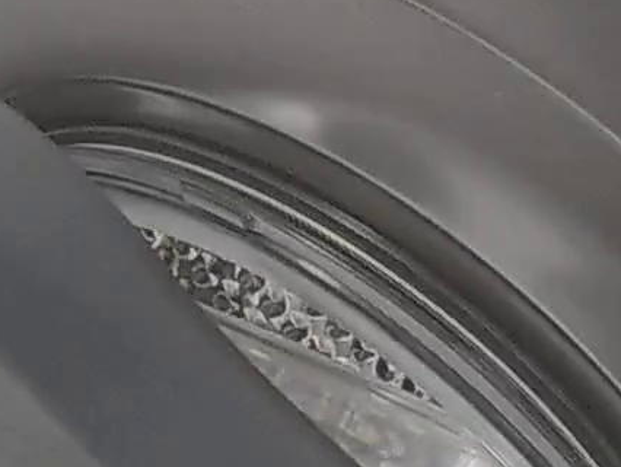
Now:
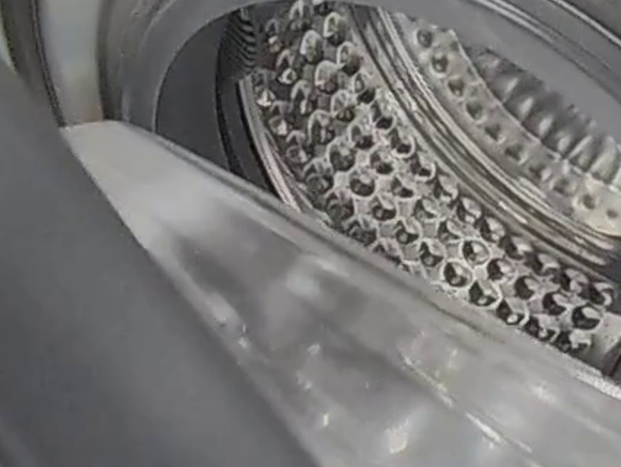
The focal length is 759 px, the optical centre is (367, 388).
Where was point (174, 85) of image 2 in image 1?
hidden
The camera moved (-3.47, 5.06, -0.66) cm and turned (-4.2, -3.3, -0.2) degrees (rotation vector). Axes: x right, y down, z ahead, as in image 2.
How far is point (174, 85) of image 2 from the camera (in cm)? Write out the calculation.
In image 1: hidden, so can't triangulate
Depth ≈ 29.1 cm
